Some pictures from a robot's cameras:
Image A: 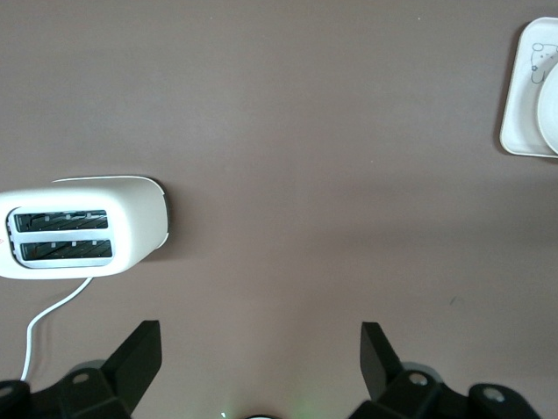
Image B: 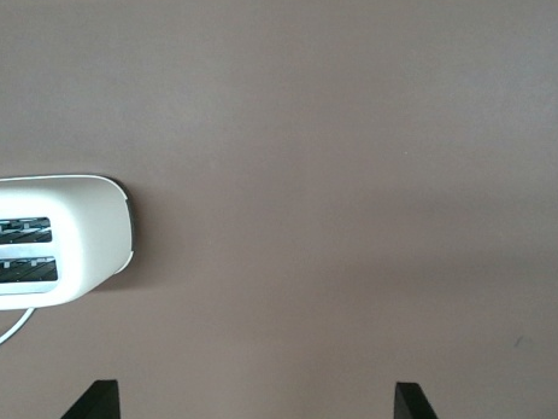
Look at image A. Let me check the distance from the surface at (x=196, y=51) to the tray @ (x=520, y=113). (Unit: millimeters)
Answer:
563
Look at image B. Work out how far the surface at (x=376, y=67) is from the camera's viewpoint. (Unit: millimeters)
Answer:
604
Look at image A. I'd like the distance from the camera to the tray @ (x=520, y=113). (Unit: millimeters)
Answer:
575
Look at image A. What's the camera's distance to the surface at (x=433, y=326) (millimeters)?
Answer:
660
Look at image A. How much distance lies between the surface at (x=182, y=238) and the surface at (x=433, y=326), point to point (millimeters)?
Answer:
517
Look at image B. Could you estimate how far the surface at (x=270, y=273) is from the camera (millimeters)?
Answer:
644
